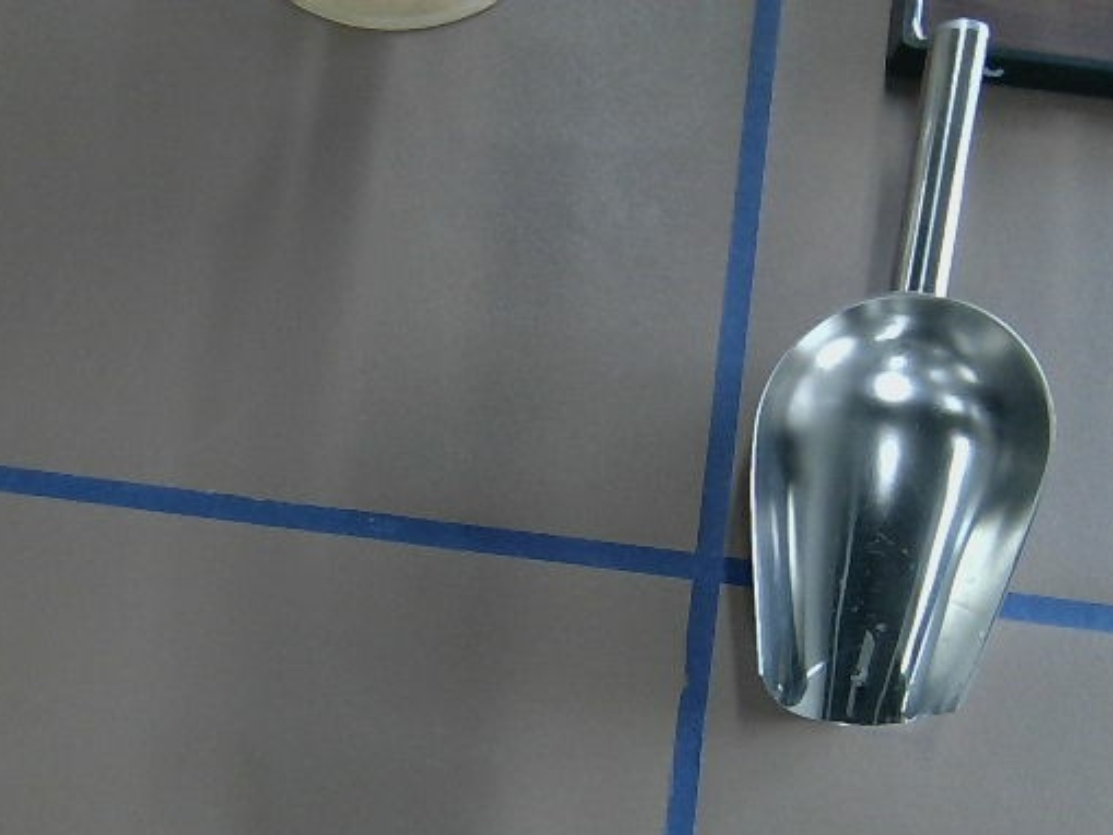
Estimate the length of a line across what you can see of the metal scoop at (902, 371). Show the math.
Actual span: about 8.5 cm
Opposite edges: (797, 345), (1049, 408)
Span in pixels = sqrt((1049 - 797)^2 + (408 - 345)^2) = 260 px
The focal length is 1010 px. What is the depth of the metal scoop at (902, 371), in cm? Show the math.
Distance = focal length * actual span / span in pixels = 1010 * 8.5 / 260 = 33.0 cm
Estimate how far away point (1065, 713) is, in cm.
36.1
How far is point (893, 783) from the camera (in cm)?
36.1
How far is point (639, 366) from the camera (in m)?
0.384
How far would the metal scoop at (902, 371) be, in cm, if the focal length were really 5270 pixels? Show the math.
Distance = focal length * actual span / span in pixels = 5270 * 8.5 / 260 = 172.3 cm
